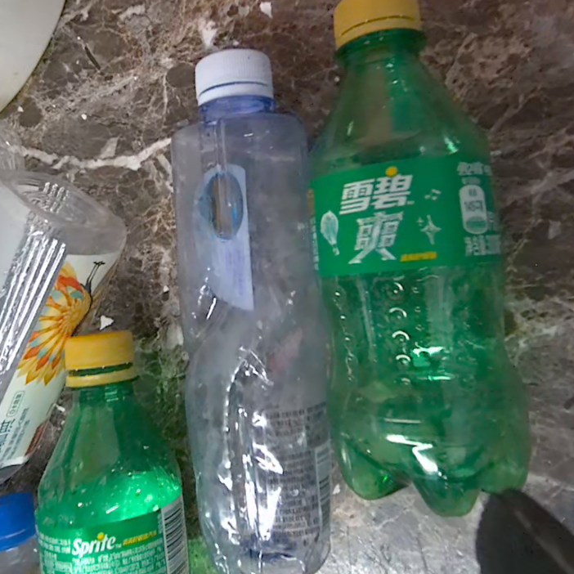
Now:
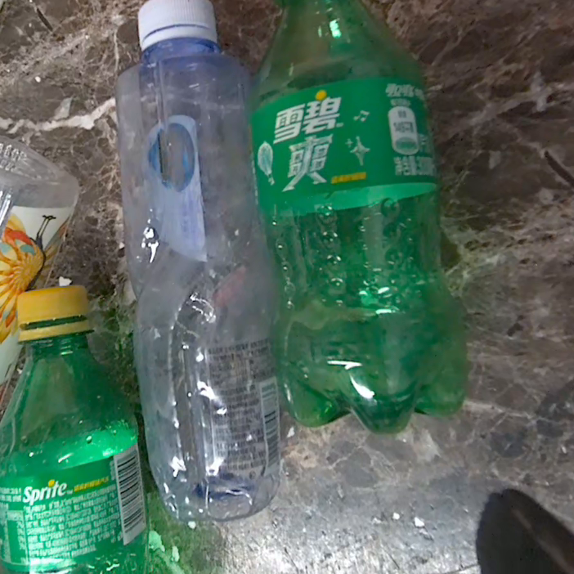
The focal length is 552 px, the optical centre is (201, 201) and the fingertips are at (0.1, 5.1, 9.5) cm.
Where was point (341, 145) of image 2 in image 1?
[411, 223]
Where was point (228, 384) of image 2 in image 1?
[284, 450]
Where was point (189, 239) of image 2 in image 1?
[236, 287]
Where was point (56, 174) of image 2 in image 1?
[103, 216]
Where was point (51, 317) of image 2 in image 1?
[100, 365]
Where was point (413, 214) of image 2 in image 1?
[471, 281]
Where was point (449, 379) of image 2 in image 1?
[512, 459]
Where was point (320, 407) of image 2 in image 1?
[377, 478]
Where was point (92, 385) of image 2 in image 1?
[139, 434]
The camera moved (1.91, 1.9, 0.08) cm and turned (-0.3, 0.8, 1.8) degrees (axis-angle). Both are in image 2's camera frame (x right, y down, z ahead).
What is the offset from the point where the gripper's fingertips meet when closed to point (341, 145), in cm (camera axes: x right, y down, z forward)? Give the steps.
Same point in image 1: (411, 223)
Lens distortion: small, but non-square pixels can throw off triangulation
Estimated depth ≈ 16.6 cm
Right of the camera = (x − centre x) × depth / focal length = (341 − 201) × 16.6 / 552 = 4.2 cm
Down from the camera = (y − centre y) × depth / focal length = (145 − 201) × 16.6 / 552 = -1.7 cm
From the fingertips = (right, down, depth) − fingertips = (4.2, -1.7, 16.6) − (0.1, 5.1, 9.5) = (4.1, -6.8, 7.1) cm
Between the fingers? no
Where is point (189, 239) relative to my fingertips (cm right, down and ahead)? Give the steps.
Same point in image 1: (236, 287)
Lens distortion: small, but non-square pixels can throw off triangulation
Estimated depth ≈ 19.8 cm
Right of the camera = (x − centre x) × depth / focal length = (189 − 201) × 19.8 / 552 = -0.4 cm
Down from the camera = (y − centre y) × depth / focal length = (239 − 201) × 19.8 / 552 = 1.4 cm
From the fingertips = (right, down, depth) − fingertips = (-0.4, 1.4, 19.8) − (0.1, 5.1, 9.5) = (-0.5, -3.7, 10.3) cm
Between the fingers? no
